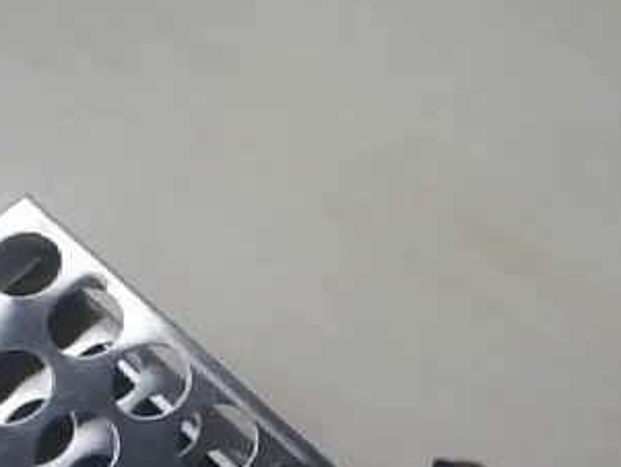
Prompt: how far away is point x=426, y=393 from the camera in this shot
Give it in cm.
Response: 37.1

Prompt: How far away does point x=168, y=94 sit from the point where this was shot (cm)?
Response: 44.7

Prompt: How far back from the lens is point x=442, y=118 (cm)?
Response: 44.1

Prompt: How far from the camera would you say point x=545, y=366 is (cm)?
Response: 37.7

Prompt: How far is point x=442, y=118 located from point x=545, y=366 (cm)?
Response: 12.3

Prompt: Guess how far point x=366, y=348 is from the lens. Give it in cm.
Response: 38.1

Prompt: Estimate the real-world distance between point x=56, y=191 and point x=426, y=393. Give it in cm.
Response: 17.0

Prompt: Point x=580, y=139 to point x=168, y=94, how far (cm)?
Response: 17.9

